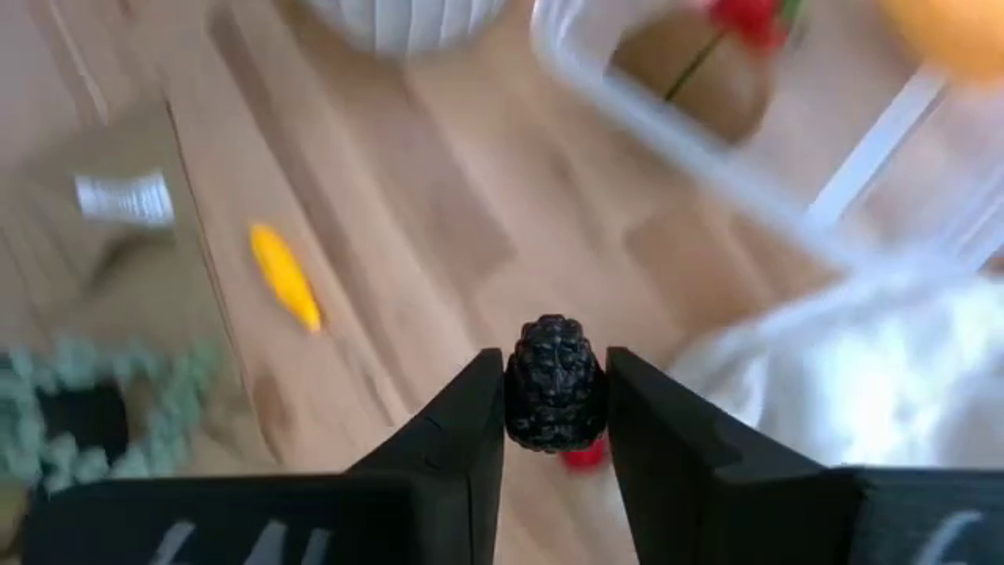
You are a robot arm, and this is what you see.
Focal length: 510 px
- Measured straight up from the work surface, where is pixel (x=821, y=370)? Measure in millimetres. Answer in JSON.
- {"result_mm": 32}
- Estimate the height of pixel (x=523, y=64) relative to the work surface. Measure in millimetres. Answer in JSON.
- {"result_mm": 0}
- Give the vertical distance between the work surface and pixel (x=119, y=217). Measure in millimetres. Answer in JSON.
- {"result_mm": 21}
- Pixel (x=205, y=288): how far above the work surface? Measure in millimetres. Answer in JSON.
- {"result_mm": 0}
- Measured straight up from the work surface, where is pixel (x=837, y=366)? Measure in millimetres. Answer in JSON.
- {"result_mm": 32}
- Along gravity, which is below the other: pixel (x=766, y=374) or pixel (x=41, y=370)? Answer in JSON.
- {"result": "pixel (x=766, y=374)"}
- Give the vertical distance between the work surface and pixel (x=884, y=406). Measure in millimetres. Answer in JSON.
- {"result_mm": 31}
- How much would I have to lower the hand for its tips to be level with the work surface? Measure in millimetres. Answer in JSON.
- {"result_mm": 130}
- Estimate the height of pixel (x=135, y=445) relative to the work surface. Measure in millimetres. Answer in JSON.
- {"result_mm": 29}
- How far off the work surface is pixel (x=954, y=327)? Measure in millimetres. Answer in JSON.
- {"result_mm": 29}
